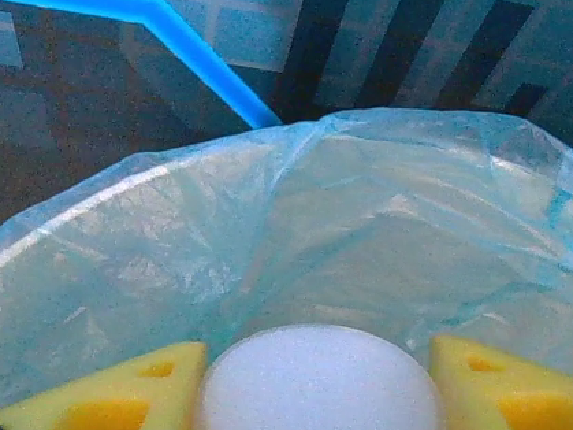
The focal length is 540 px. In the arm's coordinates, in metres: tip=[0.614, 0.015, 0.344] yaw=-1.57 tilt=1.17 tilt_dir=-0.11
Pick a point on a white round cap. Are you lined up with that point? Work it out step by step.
White round cap: pixel (322, 401)
Where the gripper would land if lowered straight down: (319, 367)
Offset right in the picture ≈ -0.003 m
Offset up in the picture ≈ -0.009 m
Picture right, in the arm's axes = (cos(yaw), sin(yaw)) = (cos(-1.57), sin(-1.57)) = (0.001, -1.000)
Picture up, in the arm's axes = (-sin(yaw), cos(yaw)) = (1.000, 0.001)
Move = offset right × picture right + offset up × picture up = -0.003 × (0.001, -1.000) + (-0.009) × (1.000, 0.001) = (-0.009, 0.003) m
Goal = tip + move = (0.614, 0.015) + (-0.009, 0.003) = (0.605, 0.018) m
Distance to move = √((-0.009)² + 0.003²) = 0.009 m
Lined up (within 0.02 m)? 0.009 < 0.02, so yes
